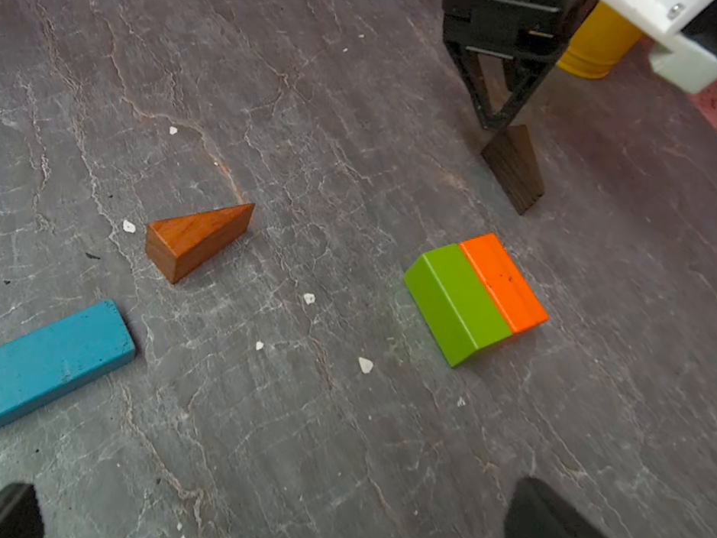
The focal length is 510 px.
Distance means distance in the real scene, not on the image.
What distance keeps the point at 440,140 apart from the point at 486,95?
79mm

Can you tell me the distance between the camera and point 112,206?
0.947 feet

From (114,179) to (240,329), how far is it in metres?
0.120

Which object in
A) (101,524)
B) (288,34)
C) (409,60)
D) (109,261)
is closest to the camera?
(101,524)

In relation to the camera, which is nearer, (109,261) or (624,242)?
(109,261)

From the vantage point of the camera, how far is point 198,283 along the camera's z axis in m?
0.290

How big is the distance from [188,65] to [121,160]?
102 mm

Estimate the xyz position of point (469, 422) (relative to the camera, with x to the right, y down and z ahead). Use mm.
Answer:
(60, 80, 318)

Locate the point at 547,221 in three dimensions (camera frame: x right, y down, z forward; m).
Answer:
(0.141, -0.037, 0.429)

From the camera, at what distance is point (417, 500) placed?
0.934 feet

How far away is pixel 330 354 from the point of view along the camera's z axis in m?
0.302

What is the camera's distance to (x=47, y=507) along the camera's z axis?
213 mm

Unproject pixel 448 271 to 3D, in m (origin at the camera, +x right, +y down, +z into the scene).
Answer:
(0.051, 0.000, 0.327)

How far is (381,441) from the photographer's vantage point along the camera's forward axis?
0.955 ft

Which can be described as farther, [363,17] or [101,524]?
[363,17]

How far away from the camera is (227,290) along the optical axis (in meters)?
0.295

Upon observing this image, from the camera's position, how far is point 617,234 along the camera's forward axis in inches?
17.74

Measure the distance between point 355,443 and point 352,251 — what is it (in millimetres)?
114

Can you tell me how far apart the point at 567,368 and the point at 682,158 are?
291 mm

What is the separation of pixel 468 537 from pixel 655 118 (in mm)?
452

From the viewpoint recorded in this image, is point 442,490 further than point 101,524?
Yes

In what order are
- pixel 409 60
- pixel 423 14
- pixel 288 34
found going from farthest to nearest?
pixel 423 14 → pixel 409 60 → pixel 288 34

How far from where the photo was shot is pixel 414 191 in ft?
1.282
